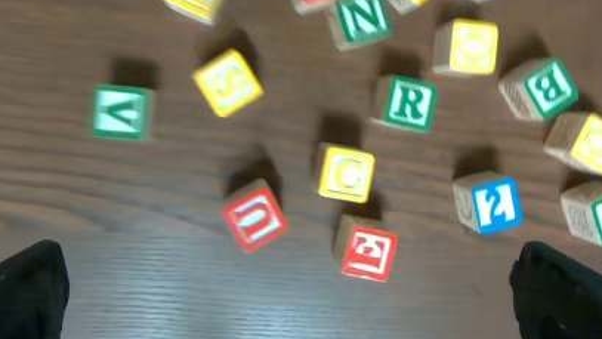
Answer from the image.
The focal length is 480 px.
aligned with the yellow block @ x=228, y=83 within 4 cm? Reply YES or NO. NO
Along the approach direction, how far must the gripper still advance to reach the green block @ x=123, y=101? Answer in cm. Digits only. 17.8
Operator question: is the green block @ x=123, y=101 on the right of the gripper? Reply YES or NO. NO
If the gripper moves 10 cm in the direction it points, is it still short of the yellow block @ x=228, y=83, or not? Reply YES or NO. YES
